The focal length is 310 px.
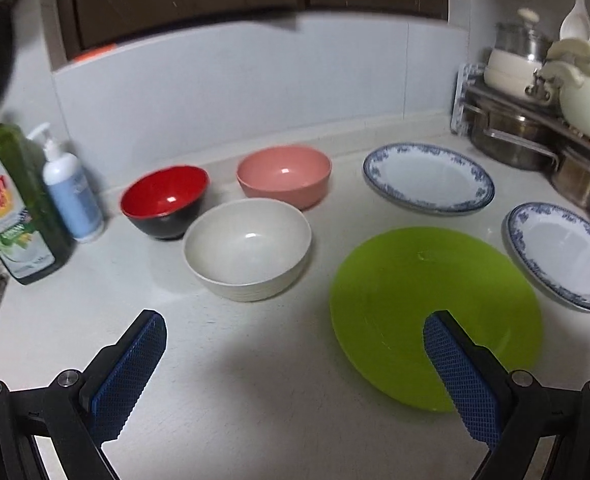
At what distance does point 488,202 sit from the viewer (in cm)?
37.7

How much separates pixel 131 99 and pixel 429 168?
47.4 centimetres

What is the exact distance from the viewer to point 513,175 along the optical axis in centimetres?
46.1

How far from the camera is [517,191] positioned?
16.67 inches

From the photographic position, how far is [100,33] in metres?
0.312

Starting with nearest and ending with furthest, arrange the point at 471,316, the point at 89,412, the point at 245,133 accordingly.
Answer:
the point at 89,412 → the point at 471,316 → the point at 245,133

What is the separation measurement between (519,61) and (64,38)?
0.745 m

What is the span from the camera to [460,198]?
16.11 inches

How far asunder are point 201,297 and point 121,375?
239mm

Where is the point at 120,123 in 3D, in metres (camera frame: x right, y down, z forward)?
(-0.246, -0.160, 0.368)

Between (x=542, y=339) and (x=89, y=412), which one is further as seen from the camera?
(x=542, y=339)

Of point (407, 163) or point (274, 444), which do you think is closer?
point (274, 444)

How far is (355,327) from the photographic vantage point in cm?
25.4

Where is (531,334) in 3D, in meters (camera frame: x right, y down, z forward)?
(0.218, 0.091, 0.219)

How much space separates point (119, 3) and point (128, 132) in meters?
0.197

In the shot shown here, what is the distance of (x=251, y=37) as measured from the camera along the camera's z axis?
0.365m

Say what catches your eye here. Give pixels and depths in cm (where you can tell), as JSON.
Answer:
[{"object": "white bowl", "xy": [248, 249], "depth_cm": 34.6}, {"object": "pump bottle", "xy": [70, 193], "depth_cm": 32.9}, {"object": "green plate", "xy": [430, 310]}, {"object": "red bowl", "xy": [164, 206]}, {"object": "pink bowl", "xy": [284, 175], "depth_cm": 44.5}]

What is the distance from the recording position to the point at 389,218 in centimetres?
38.8
